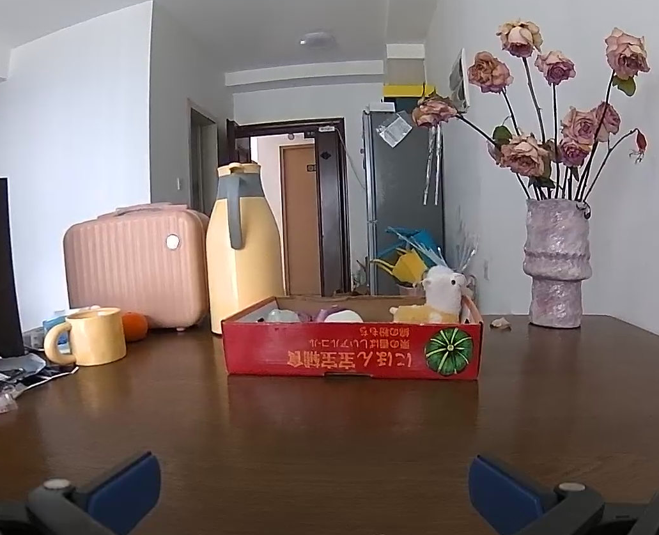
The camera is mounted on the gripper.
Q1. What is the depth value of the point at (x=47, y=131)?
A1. Roughly 3.047 m from the viewpoint.

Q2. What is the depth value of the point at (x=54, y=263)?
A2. Roughly 3.120 m from the viewpoint.

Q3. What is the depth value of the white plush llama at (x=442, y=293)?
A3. Roughly 0.713 m from the viewpoint.

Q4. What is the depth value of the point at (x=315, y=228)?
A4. Roughly 5.388 m from the viewpoint.

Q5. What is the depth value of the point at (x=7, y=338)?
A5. Roughly 0.669 m from the viewpoint.

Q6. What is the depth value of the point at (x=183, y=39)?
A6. Roughly 3.558 m from the viewpoint.

